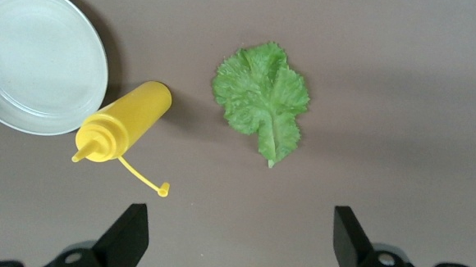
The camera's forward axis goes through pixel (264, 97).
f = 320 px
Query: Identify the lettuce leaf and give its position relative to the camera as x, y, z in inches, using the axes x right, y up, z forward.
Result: (-0.2, 0.2, 15.9)
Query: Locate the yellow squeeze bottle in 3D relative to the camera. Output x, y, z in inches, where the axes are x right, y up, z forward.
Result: (-5.4, -1.1, 11.3)
